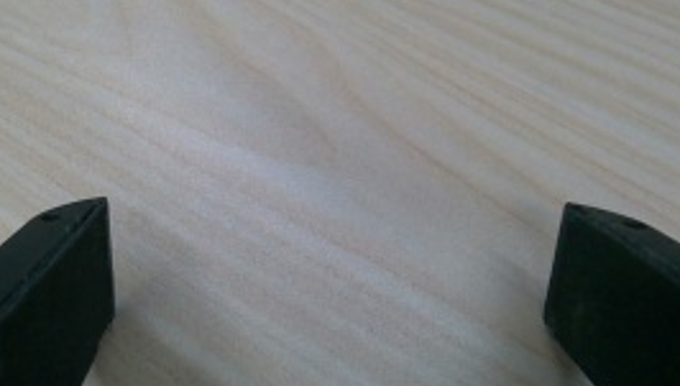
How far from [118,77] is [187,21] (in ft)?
0.076

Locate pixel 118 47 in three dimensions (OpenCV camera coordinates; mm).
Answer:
(-53, -35, 129)

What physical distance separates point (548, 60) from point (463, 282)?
0.063 m

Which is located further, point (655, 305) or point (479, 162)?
point (479, 162)

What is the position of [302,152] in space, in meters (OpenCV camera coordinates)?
(-0.008, -0.009, 0.120)

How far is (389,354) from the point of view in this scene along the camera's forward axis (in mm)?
102

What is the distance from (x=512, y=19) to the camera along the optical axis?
14.5cm

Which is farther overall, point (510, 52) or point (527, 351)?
point (510, 52)

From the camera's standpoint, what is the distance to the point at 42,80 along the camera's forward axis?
12.2cm

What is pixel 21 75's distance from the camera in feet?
0.400

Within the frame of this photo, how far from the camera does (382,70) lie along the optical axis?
133 millimetres

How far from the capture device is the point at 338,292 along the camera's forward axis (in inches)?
4.17

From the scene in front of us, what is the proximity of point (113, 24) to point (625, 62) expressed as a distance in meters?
0.124

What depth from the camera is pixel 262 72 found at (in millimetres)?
129

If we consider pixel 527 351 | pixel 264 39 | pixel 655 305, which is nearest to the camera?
pixel 655 305

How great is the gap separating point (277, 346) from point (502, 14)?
0.100m

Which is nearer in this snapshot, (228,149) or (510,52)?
(228,149)

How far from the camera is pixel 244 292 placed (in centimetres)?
10.4

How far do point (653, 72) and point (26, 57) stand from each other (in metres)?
0.149

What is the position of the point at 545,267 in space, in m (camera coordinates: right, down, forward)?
(0.040, 0.014, 0.113)

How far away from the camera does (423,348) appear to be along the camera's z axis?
0.103m

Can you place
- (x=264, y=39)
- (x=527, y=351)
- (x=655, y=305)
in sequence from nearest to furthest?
1. (x=655, y=305)
2. (x=527, y=351)
3. (x=264, y=39)

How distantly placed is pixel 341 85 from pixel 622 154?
6.3 cm
